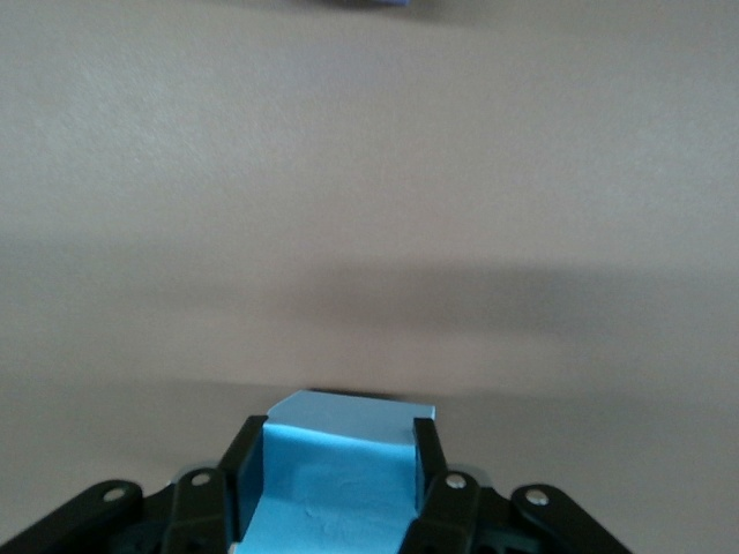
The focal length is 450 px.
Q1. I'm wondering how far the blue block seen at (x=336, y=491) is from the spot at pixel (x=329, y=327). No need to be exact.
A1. Somewhere around 75 millimetres.

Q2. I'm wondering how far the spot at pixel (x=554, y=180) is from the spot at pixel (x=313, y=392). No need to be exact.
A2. Somewhere around 139 millimetres.

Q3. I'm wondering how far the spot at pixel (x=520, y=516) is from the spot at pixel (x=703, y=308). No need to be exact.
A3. Somewhere around 160 millimetres.

